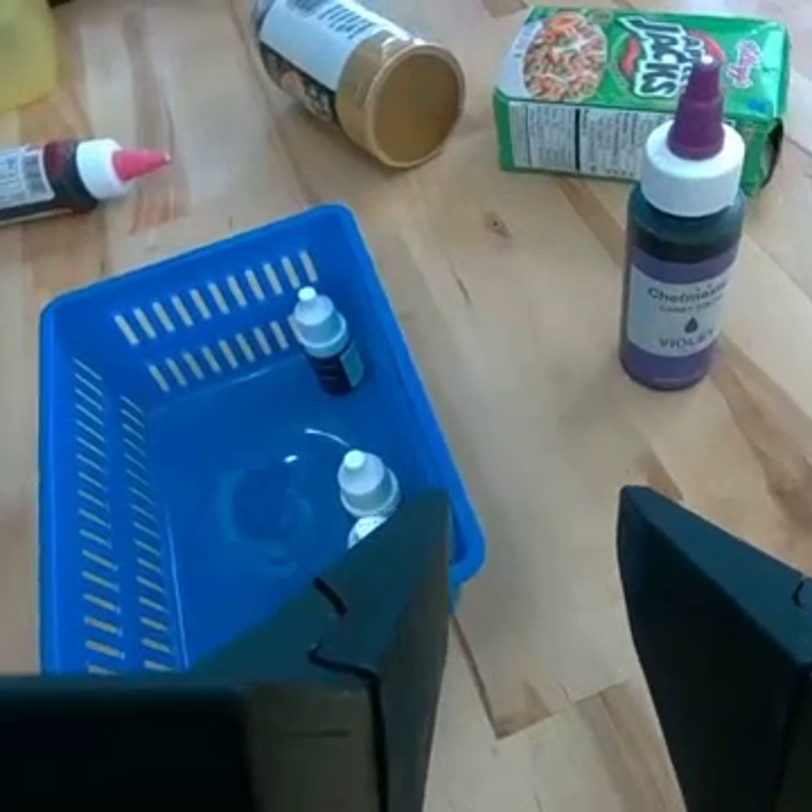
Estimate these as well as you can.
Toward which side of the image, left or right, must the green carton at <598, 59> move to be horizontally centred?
left
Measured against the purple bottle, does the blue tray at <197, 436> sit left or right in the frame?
left
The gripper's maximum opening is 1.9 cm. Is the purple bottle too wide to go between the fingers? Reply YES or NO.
YES.
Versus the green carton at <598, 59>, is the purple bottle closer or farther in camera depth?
closer
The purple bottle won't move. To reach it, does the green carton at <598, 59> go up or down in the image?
down
